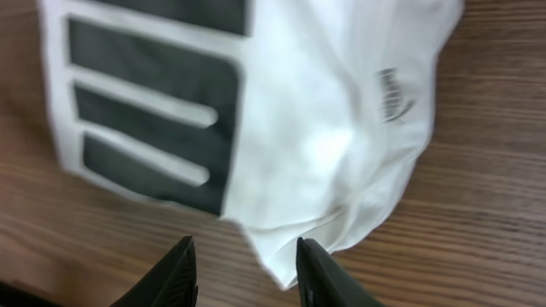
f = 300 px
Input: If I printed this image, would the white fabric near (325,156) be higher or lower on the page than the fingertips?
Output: Higher.
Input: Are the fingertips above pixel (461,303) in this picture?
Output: Yes.
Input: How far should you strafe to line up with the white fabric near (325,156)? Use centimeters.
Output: Right by 3.9 centimeters.
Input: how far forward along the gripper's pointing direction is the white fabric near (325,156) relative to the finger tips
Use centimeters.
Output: 7.1 centimeters.
